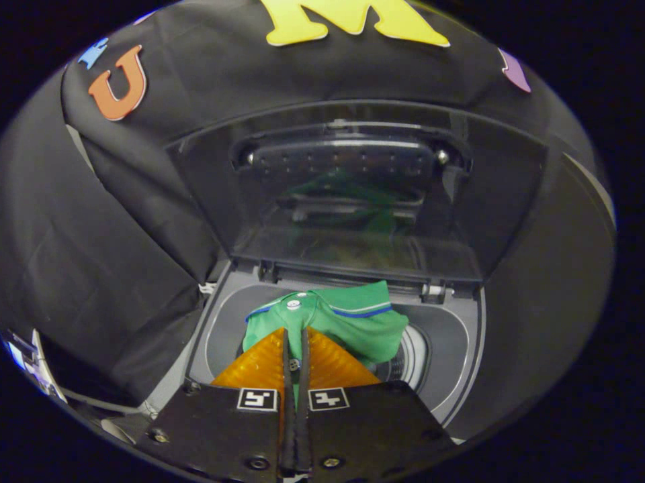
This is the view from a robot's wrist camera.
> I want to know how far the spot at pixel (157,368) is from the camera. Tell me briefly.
Depth: 0.727 meters.
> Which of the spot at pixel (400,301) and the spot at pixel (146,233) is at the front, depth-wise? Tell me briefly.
Closer: the spot at pixel (400,301)
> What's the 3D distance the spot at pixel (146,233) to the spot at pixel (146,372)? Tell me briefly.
It's about 0.911 meters.
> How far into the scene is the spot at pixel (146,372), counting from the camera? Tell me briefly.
About 0.641 meters from the camera.
